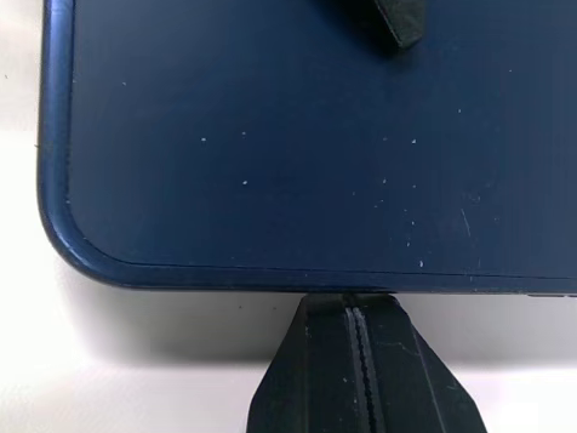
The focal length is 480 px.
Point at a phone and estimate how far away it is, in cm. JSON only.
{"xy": [234, 142], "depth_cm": 7.6}
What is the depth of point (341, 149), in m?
0.082
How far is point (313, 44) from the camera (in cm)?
8.1
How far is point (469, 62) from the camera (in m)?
0.091
